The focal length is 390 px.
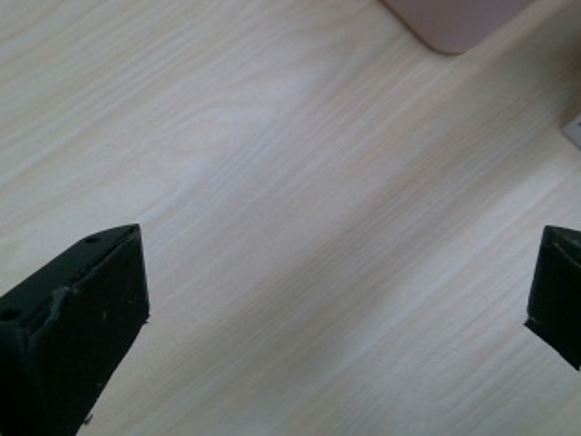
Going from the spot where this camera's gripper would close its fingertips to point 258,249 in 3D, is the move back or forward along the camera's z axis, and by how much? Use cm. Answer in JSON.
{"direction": "forward", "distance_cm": 8.6}

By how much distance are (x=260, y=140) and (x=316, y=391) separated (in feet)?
0.420

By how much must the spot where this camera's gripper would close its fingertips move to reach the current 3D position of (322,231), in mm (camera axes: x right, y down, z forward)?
(3, 0, 86)

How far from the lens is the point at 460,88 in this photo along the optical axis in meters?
0.212

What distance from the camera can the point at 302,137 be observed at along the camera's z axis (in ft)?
0.687

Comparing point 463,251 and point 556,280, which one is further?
point 463,251

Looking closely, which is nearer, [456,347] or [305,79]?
[456,347]

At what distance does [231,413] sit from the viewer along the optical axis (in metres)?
0.182

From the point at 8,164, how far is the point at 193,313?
13.1cm

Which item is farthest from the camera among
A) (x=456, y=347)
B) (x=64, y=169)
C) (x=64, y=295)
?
(x=64, y=169)

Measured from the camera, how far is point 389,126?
0.209 meters

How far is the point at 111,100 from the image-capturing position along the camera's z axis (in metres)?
0.219

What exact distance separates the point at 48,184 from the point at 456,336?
0.728 ft

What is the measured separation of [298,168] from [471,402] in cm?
13.9

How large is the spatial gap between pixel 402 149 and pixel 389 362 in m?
0.107

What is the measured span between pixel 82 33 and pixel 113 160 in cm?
8.3

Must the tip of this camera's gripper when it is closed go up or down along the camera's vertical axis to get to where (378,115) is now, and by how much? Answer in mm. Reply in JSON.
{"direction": "up", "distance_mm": 62}

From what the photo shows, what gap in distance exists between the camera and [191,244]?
20.0cm

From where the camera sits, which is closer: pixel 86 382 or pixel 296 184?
pixel 86 382

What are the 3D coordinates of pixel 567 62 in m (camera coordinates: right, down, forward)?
(0.154, -0.086, 0.212)

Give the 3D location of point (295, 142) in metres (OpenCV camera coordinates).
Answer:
(0.003, -0.040, 0.209)

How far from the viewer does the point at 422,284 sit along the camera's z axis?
19.0 cm

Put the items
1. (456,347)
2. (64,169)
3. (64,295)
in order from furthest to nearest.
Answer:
(64,169) > (456,347) > (64,295)

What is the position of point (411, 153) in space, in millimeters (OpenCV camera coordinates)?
(64, -34, 205)

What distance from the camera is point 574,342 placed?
2.99 inches

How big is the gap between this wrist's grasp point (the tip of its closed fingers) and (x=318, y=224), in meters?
0.087

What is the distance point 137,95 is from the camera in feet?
0.718
